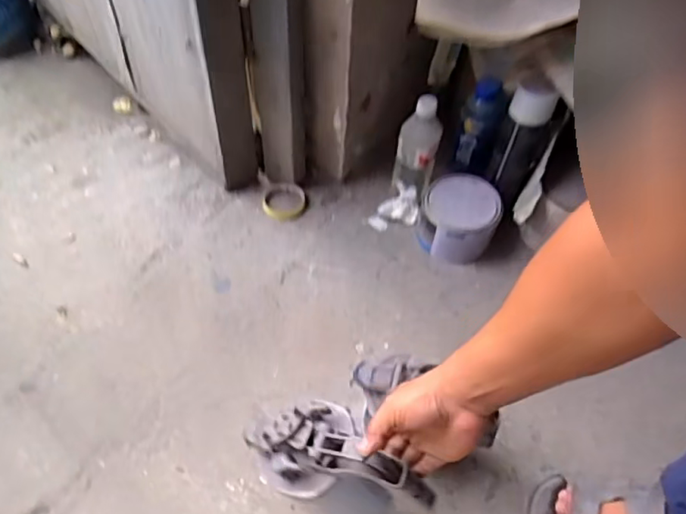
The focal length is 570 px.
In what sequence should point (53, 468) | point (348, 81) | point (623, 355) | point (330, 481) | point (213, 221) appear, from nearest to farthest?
point (623, 355) → point (330, 481) → point (53, 468) → point (348, 81) → point (213, 221)

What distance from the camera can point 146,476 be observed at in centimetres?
80.2

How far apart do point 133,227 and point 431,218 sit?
57.4 centimetres

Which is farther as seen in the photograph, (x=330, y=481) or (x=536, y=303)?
(x=330, y=481)

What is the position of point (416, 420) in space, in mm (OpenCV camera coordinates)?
(64, 144, 508)

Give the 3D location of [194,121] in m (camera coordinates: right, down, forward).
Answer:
(-0.296, -0.269, 1.127)

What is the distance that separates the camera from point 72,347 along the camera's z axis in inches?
35.76

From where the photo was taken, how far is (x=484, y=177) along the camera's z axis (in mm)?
1040

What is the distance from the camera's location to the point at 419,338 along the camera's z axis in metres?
0.949

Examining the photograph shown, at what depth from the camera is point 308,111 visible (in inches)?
41.35

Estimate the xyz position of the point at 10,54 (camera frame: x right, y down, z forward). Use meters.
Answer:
(-1.041, -0.635, 1.734)

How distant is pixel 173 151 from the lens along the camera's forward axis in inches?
51.58

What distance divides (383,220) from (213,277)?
0.339 meters

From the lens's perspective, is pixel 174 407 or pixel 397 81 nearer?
pixel 174 407

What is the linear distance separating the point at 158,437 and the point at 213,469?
0.103 metres

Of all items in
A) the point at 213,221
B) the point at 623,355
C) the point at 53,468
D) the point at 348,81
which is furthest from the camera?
the point at 213,221

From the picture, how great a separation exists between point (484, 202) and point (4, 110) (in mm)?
1362

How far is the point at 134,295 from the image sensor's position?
97.7cm

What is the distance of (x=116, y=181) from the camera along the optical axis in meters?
1.247

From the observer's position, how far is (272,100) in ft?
3.392

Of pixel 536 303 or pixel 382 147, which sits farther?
pixel 382 147

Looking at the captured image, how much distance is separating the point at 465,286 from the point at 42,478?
0.733 meters

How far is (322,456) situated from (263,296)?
47.3 cm
